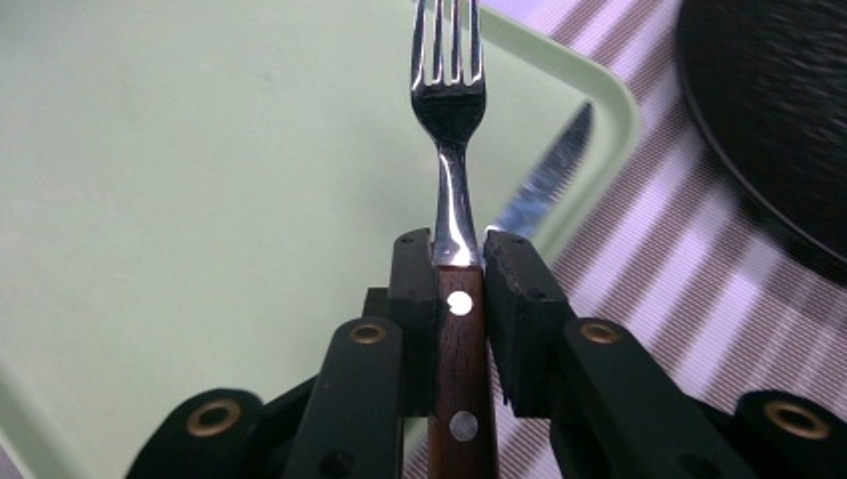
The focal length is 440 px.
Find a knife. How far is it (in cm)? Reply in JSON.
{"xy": [542, 188], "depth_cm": 18.1}
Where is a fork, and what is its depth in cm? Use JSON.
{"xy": [448, 100], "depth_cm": 11.6}
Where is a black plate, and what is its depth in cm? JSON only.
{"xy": [760, 46], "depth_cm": 19.1}
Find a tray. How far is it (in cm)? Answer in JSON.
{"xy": [218, 164], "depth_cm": 20.4}
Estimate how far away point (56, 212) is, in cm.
20.2
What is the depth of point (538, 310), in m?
0.072
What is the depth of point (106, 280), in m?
0.187
